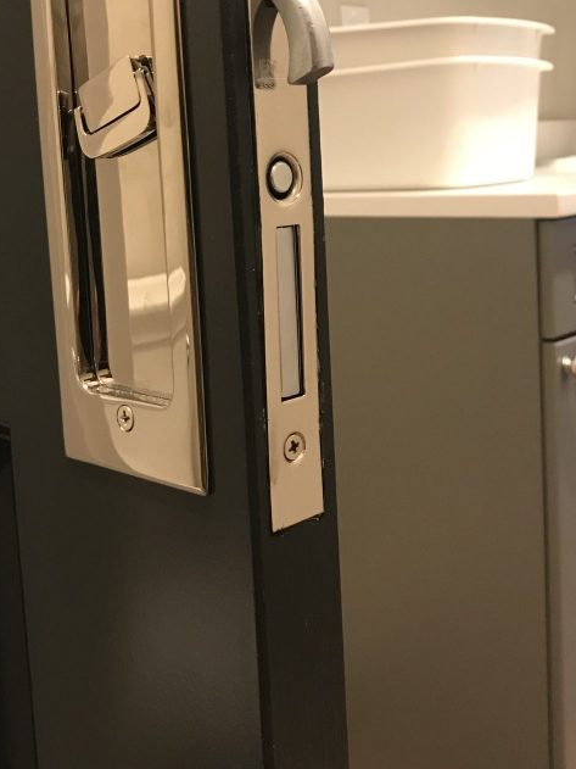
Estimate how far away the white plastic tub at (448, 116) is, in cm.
148.2
